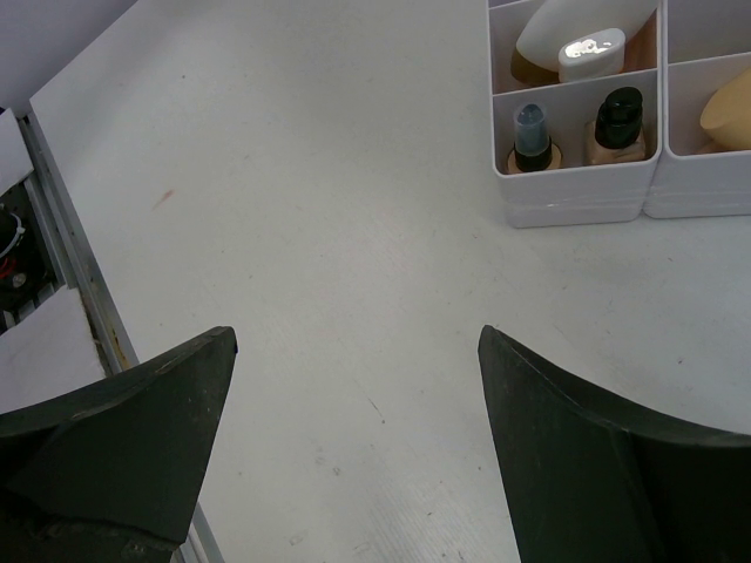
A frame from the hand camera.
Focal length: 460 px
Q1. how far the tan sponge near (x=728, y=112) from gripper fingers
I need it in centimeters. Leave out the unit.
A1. 24.6

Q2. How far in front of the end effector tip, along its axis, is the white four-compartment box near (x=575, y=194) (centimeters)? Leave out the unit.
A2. 15.4

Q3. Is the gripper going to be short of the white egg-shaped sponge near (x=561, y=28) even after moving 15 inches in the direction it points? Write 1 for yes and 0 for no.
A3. 0

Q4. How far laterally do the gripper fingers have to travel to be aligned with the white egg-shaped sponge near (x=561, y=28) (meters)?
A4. 0.112 right

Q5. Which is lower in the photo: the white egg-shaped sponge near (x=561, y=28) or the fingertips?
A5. the fingertips

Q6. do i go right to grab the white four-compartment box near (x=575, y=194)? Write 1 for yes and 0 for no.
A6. 1

